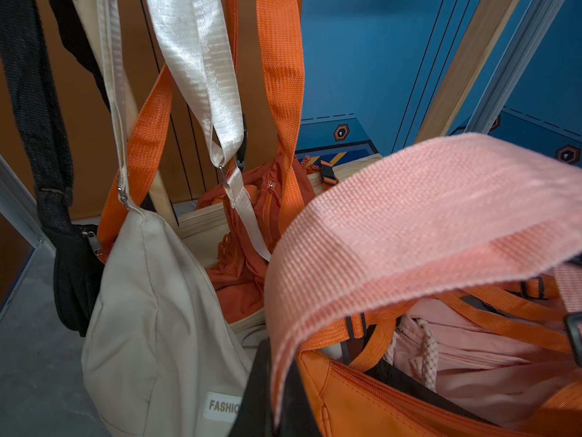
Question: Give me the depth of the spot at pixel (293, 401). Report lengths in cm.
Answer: 6.7cm

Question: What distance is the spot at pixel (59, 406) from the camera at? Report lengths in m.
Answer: 0.300m

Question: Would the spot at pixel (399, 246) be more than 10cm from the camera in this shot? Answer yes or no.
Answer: no

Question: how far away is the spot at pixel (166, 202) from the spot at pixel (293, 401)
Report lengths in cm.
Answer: 27.2cm

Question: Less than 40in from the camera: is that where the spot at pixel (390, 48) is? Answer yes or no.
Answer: yes

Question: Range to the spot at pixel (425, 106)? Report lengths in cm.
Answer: 69.7cm

